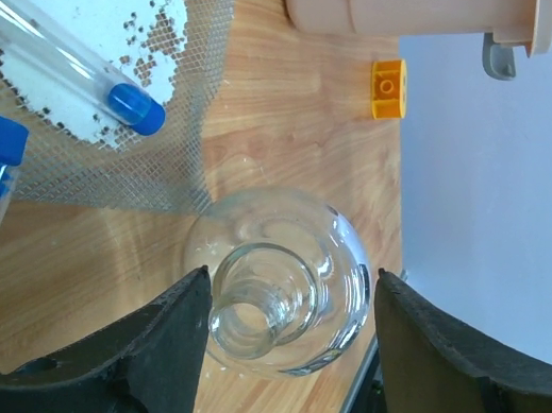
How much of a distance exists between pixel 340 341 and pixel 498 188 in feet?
1.958

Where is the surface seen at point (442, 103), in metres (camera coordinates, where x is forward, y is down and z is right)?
(0.679, -0.153, 0.249)

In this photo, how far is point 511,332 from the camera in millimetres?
729

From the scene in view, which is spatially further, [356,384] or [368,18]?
[356,384]

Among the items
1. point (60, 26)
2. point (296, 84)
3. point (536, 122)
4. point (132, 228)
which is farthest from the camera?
point (536, 122)

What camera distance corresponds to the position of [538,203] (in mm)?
662

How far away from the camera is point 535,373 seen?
0.069 m

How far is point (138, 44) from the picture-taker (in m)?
0.166

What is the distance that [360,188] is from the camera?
464mm

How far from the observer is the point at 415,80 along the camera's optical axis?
26.93 inches

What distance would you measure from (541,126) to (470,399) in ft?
2.234

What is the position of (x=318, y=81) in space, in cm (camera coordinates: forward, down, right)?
(34.2, -9.2, 3.2)

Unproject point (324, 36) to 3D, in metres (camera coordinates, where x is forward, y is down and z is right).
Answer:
(0.353, -0.129, 0.038)

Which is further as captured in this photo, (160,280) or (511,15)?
(511,15)

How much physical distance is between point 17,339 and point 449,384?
0.112m

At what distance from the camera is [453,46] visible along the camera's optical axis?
2.141 feet

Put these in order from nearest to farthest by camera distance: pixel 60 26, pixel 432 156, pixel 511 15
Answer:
pixel 60 26 < pixel 511 15 < pixel 432 156

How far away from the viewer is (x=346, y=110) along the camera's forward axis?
1.352 feet

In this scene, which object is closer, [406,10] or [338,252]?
[338,252]

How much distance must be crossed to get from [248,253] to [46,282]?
66 mm

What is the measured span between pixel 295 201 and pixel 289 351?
0.057 m

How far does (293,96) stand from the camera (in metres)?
0.299
